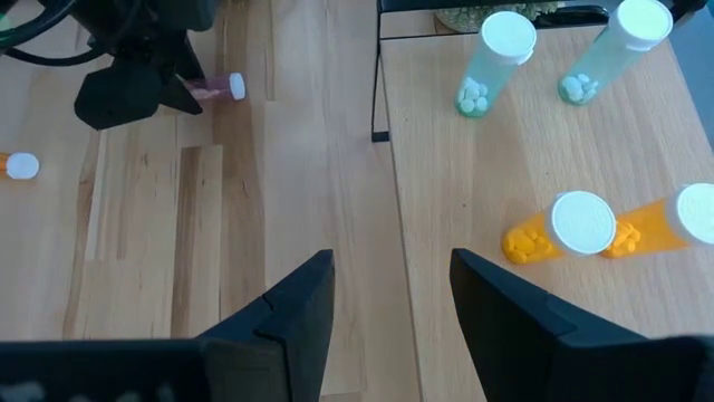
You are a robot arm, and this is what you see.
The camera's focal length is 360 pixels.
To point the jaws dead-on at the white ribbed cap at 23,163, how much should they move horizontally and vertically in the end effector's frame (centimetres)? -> left 35.0, down 3.5
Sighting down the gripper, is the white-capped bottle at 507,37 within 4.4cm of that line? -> no
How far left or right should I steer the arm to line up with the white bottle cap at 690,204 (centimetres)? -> right 12.4
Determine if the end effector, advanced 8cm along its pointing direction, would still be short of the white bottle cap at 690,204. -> no
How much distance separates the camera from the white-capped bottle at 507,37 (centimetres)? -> 17.1
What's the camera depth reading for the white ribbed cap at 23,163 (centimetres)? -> 35.6
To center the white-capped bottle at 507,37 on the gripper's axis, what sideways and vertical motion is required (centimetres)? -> right 5.7, up 6.9
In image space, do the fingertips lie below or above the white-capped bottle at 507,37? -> below
